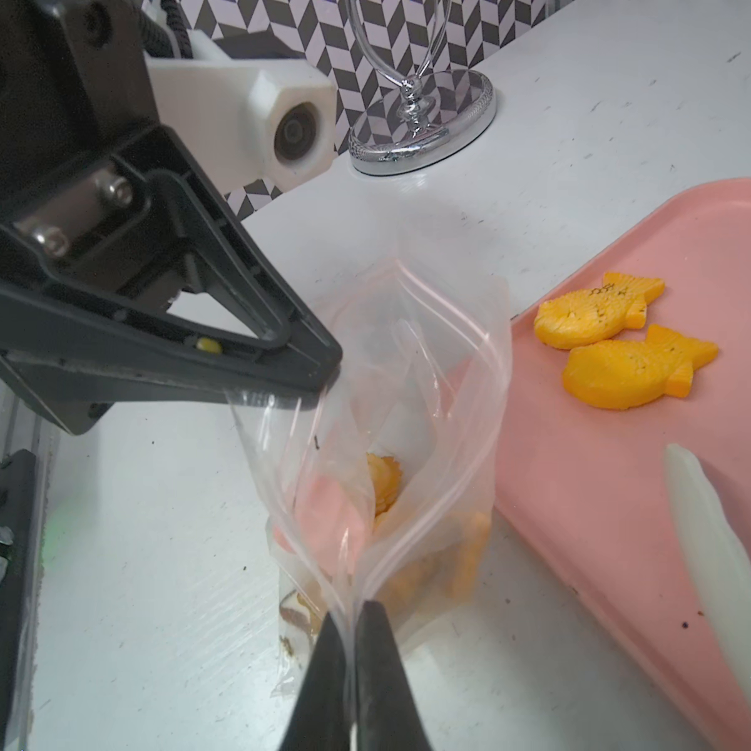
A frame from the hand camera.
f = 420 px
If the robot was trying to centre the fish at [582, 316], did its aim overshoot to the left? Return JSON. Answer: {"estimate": "yes"}
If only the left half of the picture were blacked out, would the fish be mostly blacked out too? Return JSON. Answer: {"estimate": "no"}
